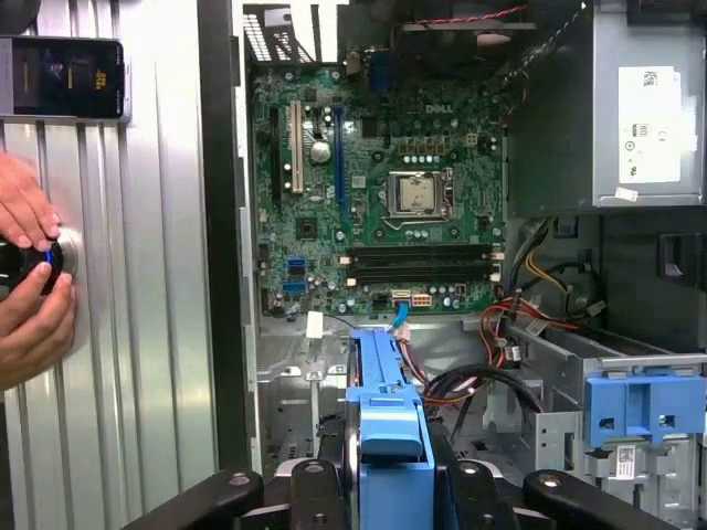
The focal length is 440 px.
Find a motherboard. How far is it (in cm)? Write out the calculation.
Position in the image: (379, 177)
Opposite edges: (378, 71), (378, 314)
Span in the image = 314 - 71 = 243 px
Real span ≈ 23.1 cm
Depth = focal length × real span / span in the image = 440 × 23.1 / 243 = 41.8 cm
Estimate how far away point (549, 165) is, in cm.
35.5
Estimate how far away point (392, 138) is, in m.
0.426
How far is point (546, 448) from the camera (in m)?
0.303
